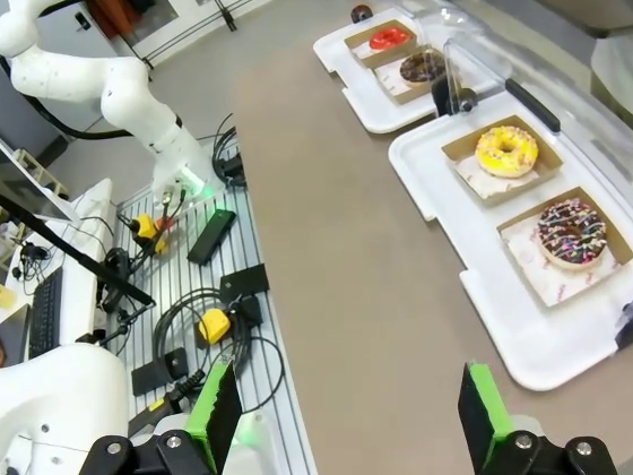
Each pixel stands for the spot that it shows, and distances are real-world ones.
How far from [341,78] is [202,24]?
4.055 m

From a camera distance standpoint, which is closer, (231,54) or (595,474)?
(595,474)

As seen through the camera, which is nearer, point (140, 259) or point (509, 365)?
point (509, 365)

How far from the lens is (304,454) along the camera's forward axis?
23.31 inches

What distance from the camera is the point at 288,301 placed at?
1.954 ft

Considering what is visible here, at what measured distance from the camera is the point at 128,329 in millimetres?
896

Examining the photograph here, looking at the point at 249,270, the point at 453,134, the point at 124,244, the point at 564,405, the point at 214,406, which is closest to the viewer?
the point at 214,406

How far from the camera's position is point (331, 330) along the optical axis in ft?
1.774

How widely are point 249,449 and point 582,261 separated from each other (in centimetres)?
56.8

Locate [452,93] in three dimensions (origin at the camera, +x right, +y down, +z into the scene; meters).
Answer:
(0.217, -0.234, 0.609)

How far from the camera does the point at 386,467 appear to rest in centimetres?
41.2

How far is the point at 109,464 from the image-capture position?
0.257 ft

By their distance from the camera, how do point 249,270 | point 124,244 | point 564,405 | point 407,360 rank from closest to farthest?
point 564,405, point 407,360, point 249,270, point 124,244

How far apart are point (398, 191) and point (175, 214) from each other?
63.3 centimetres

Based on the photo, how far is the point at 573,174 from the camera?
0.511 metres

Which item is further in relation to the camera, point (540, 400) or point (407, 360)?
point (407, 360)

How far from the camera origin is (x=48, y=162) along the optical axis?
13.800 feet

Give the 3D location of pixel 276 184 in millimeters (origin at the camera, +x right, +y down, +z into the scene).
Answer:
(-74, -98, 754)

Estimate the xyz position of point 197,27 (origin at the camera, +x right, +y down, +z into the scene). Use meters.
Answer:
(-1.345, -2.369, 4.081)

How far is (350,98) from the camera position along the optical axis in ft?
2.531

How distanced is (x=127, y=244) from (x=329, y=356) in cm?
83.6

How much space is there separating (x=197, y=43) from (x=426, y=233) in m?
4.372

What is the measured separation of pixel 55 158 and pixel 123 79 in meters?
4.323
